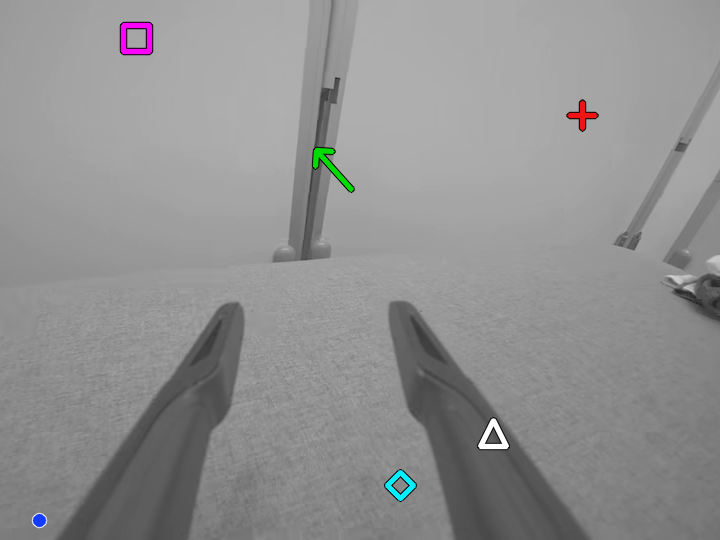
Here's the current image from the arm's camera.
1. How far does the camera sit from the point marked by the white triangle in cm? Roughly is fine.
~6 cm
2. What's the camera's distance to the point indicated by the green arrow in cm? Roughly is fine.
~59 cm
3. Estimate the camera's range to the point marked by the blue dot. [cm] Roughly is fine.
~11 cm
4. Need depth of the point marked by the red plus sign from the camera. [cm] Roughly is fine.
~82 cm
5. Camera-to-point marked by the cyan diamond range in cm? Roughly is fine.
~15 cm
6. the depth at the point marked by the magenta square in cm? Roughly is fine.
~40 cm
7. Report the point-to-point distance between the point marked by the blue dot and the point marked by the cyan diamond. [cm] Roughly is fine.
~13 cm
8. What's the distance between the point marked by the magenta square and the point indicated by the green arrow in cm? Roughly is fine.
~27 cm
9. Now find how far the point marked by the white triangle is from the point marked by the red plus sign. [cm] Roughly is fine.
~94 cm
